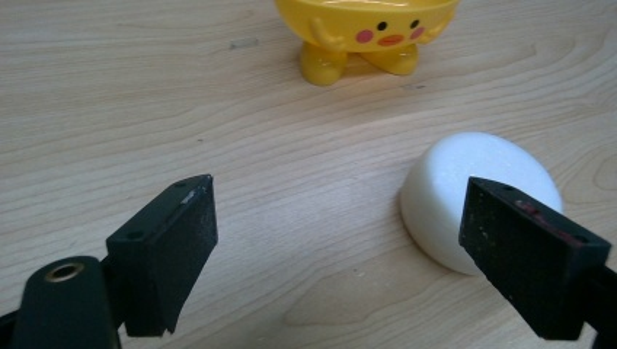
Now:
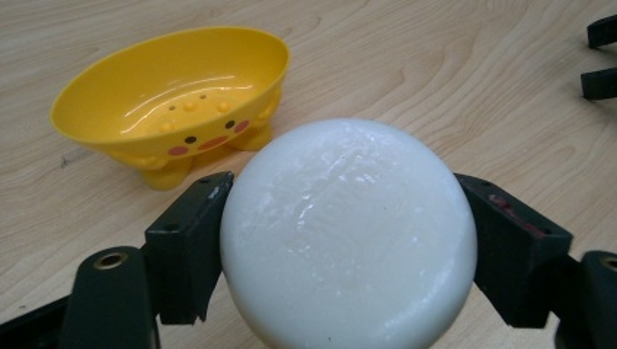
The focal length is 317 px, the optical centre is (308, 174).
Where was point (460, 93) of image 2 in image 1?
[592, 74]
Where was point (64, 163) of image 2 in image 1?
[232, 47]
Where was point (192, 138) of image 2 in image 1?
[383, 25]
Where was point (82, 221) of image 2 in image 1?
[248, 91]
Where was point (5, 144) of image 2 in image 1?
[184, 23]
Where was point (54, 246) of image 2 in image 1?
[225, 103]
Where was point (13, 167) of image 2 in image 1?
[191, 41]
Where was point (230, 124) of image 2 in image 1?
[414, 24]
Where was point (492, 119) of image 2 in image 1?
out of view
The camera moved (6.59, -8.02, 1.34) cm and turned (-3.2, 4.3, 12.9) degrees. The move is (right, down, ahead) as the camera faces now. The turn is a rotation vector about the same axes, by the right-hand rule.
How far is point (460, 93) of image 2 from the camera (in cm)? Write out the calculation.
Same point in image 1: (592, 74)
Lens distortion: small
Corrected for the turn = (592, 74) rotated by (3.2, -4.3, -12.9) degrees = (528, 4)
Disparity in y = 4 - 93 = -89 px
Pixels from centre = 4 - 174 = -170 px
Depth = (focal length * move down - pixels from centre * move ahead) / disparity = (317 * (-8.02) - (-170) * 1.34) / (-89) = (-2542.34 - (-227.8)) / (-89) = -2314.54 / (-89) = 26.0 cm
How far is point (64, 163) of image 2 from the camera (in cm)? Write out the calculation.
Same point in image 1: (232, 47)
Lens distortion: small
Corrected for the turn = (232, 47) rotated by (3.2, -4.3, -12.9) degrees = (174, 47)
Disparity in y = 47 - 163 = -116 px
Pixels from centre = 47 - 174 = -127 px
Depth = (focal length * move down - pixels from centre * move ahead) / disparity = (317 * (-8.02) - (-127) * 1.34) / (-116) = (-2542.34 - (-170.18)) / (-116) = -2372.16 / (-116) = 20.4 cm
